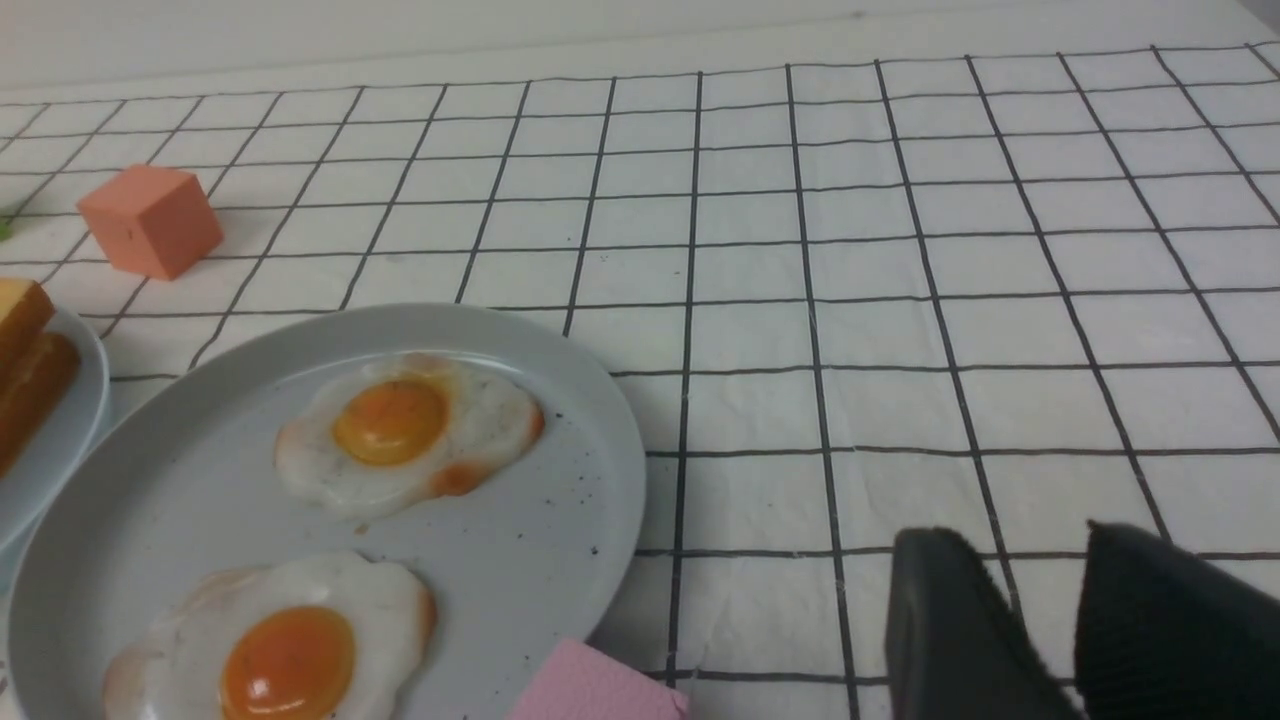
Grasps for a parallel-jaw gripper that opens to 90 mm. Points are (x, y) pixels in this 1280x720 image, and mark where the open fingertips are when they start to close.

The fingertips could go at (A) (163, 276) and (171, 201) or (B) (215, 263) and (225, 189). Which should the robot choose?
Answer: A

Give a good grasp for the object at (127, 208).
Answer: [[122, 295], [211, 189]]

